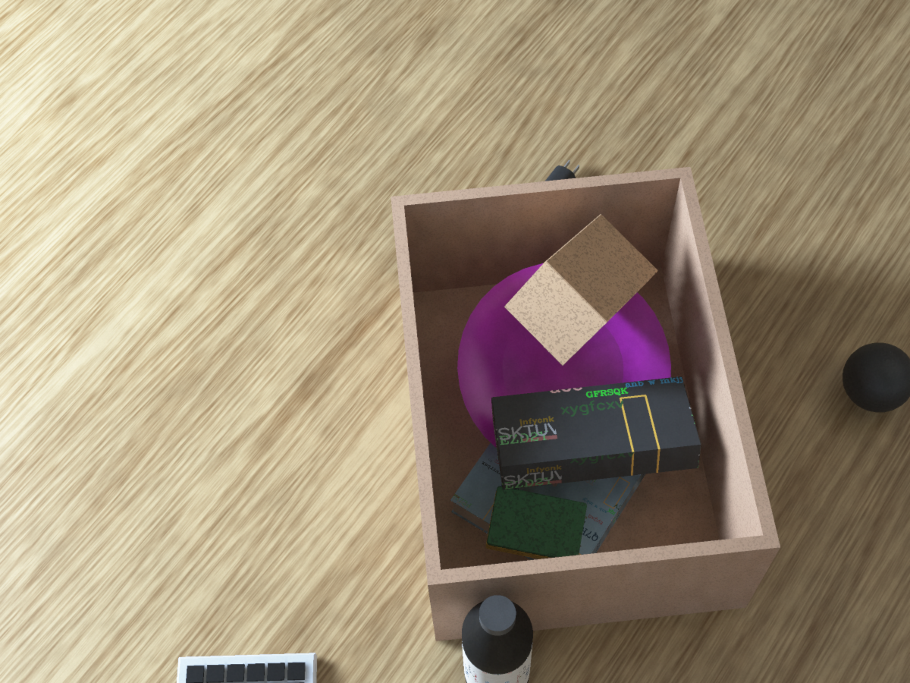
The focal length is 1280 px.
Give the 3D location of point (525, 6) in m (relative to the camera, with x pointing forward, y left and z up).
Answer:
(1.611, -0.089, 0.421)

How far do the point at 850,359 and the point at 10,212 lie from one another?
948 mm

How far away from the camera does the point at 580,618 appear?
1208mm

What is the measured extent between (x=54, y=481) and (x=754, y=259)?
2.581 ft

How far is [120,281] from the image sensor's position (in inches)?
56.30

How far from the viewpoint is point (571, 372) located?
1.295m

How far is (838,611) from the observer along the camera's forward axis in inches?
48.36

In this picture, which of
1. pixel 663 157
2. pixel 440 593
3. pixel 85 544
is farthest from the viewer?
pixel 663 157

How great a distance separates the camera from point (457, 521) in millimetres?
1279

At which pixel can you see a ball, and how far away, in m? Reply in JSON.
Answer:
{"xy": [877, 377], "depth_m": 1.274}

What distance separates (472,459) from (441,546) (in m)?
0.098

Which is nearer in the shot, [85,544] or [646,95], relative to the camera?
[85,544]

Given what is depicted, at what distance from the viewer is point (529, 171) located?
1.487 metres

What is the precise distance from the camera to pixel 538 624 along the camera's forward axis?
1.209 m

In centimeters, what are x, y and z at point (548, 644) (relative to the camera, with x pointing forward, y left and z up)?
(122.0, -8.9, -28.9)

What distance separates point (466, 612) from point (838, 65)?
0.836 meters

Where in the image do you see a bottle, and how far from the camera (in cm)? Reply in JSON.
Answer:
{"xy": [497, 642], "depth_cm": 105.9}

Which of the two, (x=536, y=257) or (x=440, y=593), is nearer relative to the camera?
(x=440, y=593)

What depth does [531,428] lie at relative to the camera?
3.963ft
